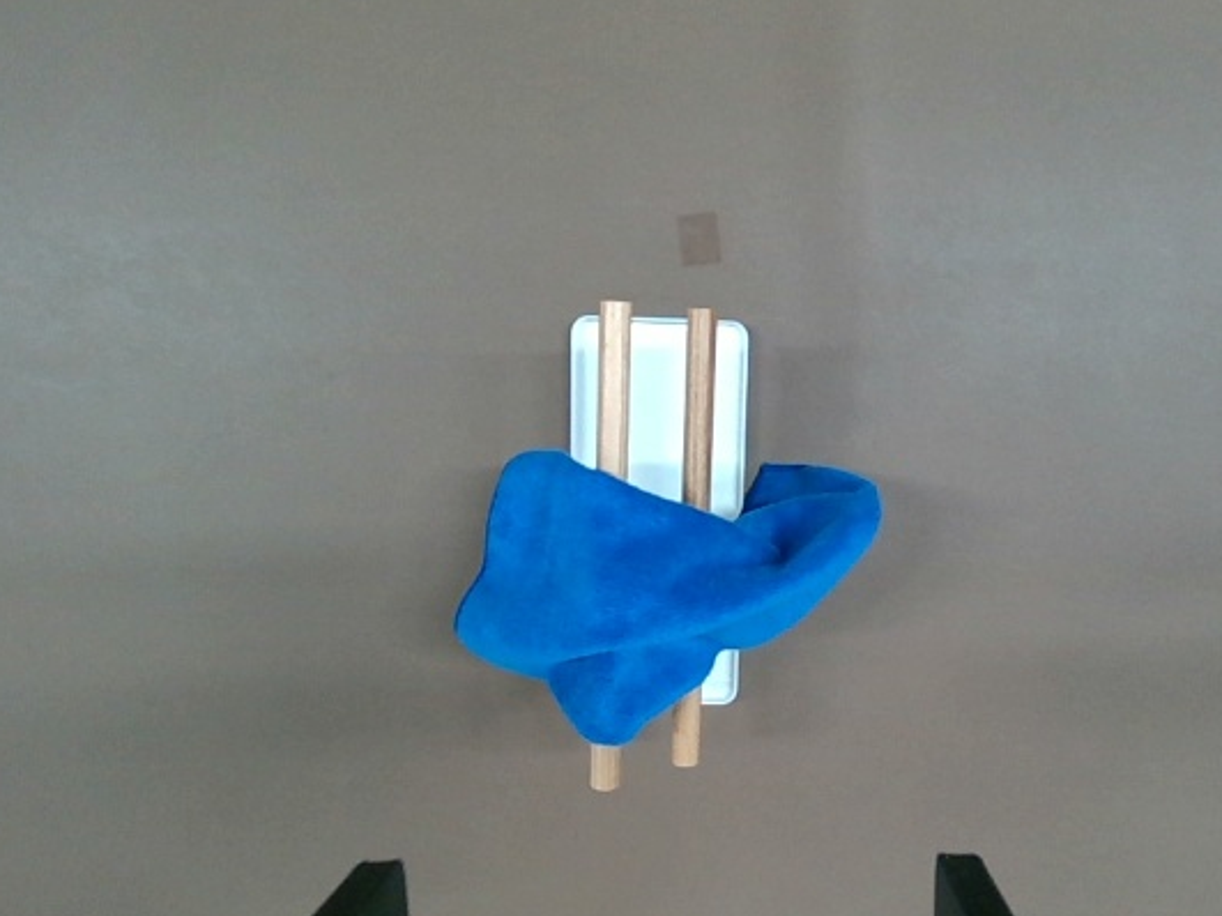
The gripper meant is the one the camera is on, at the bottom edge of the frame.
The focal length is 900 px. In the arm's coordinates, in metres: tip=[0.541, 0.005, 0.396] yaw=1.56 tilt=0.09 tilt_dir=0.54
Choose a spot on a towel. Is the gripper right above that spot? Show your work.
Towel: pixel (657, 585)
Going straight down, the gripper lands at: (683, 582)
Offset right in the image ≈ -0.012 m
Offset up in the image ≈ -0.001 m
Image right, in the arm's axes = (cos(yaw), sin(yaw)) = (cos(1.56), sin(1.56)) = (0.011, 1.000)
Image up, in the arm's axes = (-sin(yaw), cos(yaw)) = (-1.000, 0.011)
Move = offset right * image right + offset up * image up = -0.012 * (0.011, 1.000) + (-0.001) * (-1.000, 0.011) = (0.001, -0.012) m
New position = tip + move = (0.541, 0.005) + (0.001, -0.012) = (0.542, -0.007) m
Length of the move = sqrt(0.001^2 + (-0.012)^2) = 0.012 m
Lined up (within 0.02 m)? 0.012 < 0.02, so yes
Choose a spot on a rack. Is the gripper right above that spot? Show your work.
Rack: pixel (657, 390)
Going straight down, the gripper lands at: (683, 582)
Offset right in the image ≈ -0.011 m
Offset up in the image ≈ 0.088 m
Image right, in the arm's axes = (cos(yaw), sin(yaw)) = (cos(1.56), sin(1.56)) = (0.011, 1.000)
Image up, in the arm's axes = (-sin(yaw), cos(yaw)) = (-1.000, 0.011)
Move = offset right * image right + offset up * image up = -0.011 * (0.011, 1.000) + 0.088 * (-1.000, 0.011) = (-0.088, -0.010) m
New position = tip + move = (0.541, 0.005) + (-0.088, -0.010) = (0.453, -0.005) m
Length of the move = sqrt((-0.088)^2 + (-0.010)^2) = 0.089 m
Lined up (within 0.02 m)? 0.089 >= 0.02, so no
